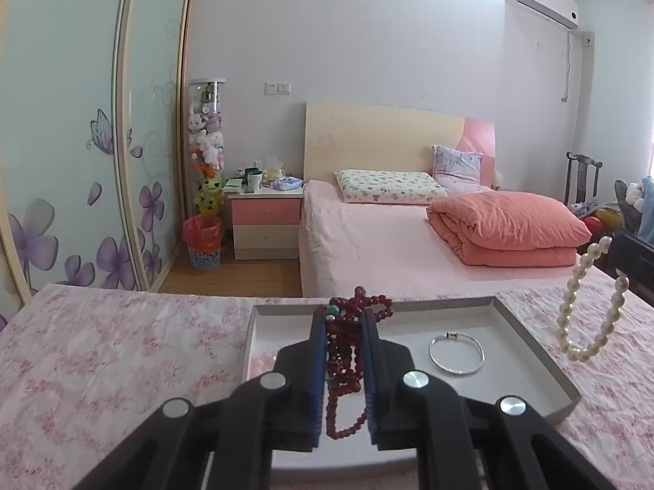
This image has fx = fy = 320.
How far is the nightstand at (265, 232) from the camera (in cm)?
208.4
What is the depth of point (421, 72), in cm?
207.0
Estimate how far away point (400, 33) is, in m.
1.926
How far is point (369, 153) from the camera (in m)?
2.177
